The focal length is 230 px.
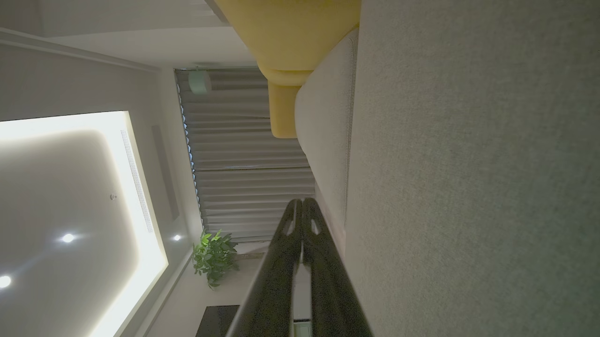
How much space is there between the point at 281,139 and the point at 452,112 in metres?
3.71

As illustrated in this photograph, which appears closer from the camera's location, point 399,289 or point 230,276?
point 399,289

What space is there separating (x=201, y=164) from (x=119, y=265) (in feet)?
5.94

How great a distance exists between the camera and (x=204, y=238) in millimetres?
3606

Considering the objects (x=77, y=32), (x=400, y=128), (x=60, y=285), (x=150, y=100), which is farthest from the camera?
(x=150, y=100)

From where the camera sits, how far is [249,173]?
3.93m

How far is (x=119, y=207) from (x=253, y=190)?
1.89 meters

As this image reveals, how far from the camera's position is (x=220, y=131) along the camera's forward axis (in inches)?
145.05

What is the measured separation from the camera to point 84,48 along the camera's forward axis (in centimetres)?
189.7

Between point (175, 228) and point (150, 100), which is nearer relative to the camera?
point (150, 100)

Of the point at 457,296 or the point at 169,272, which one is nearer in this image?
the point at 457,296

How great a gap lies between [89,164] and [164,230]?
146.3 cm

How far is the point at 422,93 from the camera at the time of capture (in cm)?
18.3

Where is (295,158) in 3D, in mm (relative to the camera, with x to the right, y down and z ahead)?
(-90, -485, 3876)

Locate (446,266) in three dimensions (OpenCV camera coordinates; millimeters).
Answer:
(105, 57, 164)

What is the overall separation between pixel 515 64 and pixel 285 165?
3.83 metres

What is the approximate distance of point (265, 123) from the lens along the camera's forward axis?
3.67 metres

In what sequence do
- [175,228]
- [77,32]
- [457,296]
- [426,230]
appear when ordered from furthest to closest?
[175,228], [77,32], [426,230], [457,296]

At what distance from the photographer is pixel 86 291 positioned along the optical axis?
2.26 metres

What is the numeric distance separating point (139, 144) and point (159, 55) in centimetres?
119.0

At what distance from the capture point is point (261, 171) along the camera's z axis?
393.0cm

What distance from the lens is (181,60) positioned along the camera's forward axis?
272.0cm

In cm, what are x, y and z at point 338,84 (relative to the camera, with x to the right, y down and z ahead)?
(9.7, -26.3, 58.6)
